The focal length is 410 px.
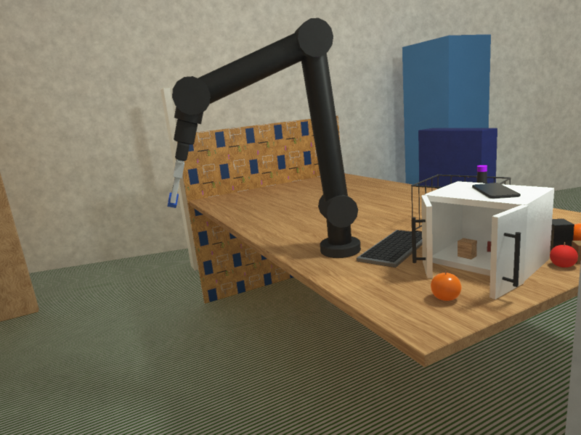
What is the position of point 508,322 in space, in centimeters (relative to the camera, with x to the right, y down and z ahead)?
(47.2, 22.9, 89.0)

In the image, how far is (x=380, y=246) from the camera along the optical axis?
1.33 meters

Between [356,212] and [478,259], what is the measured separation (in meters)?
0.38

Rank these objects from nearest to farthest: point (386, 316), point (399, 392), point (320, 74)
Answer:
point (386, 316) → point (320, 74) → point (399, 392)

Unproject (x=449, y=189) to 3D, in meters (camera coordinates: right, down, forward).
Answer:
(0.467, -0.082, 1.205)

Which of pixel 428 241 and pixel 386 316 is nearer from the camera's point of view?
pixel 386 316

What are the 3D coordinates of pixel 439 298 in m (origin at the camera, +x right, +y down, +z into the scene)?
(0.352, 0.192, 0.971)

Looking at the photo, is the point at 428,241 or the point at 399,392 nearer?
the point at 428,241

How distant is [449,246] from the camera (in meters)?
1.28

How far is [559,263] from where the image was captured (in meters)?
1.08

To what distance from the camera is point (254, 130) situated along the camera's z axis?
101.33 inches

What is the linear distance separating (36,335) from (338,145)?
2.25m

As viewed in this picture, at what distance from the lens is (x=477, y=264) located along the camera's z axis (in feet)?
3.69

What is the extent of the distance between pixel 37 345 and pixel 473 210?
7.863ft

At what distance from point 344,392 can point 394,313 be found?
2.996ft

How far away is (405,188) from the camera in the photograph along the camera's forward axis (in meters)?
2.20

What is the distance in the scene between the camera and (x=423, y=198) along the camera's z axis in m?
1.14

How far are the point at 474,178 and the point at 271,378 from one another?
1536 millimetres

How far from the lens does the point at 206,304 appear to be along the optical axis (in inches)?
103.77

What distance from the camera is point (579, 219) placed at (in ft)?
4.76

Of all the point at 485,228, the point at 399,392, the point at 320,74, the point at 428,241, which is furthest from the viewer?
the point at 399,392

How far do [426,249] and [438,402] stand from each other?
2.773ft
